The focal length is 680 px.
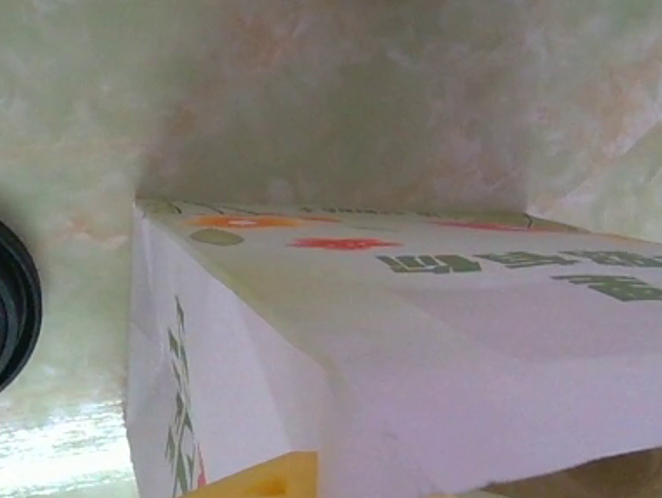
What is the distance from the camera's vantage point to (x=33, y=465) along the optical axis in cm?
30.4

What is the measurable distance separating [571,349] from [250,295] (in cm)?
5.7

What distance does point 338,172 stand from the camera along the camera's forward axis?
1.087 ft

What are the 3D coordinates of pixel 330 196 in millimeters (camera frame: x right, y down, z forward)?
(-1, -25, 332)

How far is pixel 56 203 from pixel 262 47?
4.50 inches

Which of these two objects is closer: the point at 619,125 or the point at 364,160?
the point at 364,160

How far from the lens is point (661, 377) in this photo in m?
0.098

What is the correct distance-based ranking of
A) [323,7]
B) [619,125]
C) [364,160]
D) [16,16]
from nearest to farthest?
[16,16] < [323,7] < [364,160] < [619,125]

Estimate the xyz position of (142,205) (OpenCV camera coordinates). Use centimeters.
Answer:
(-8.0, -1.9, 28.9)

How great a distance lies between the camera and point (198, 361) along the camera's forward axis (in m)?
0.163

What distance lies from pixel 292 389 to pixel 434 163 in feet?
0.866

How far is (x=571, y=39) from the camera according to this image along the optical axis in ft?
1.197

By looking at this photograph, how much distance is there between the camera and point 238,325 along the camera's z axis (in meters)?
0.127

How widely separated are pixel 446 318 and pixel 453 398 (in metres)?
0.036

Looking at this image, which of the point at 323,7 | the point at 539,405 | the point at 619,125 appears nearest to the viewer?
the point at 539,405

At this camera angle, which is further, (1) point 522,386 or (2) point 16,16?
(2) point 16,16

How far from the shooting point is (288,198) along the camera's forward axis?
0.324 metres

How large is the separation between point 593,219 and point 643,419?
0.330 meters

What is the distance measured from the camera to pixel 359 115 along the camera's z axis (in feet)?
1.081

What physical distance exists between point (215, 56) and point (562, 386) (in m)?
0.247

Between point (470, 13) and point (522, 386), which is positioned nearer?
point (522, 386)

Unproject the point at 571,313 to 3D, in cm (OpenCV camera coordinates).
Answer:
(4.5, 1.2, 13.0)

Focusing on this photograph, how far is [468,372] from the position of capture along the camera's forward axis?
9.3 cm
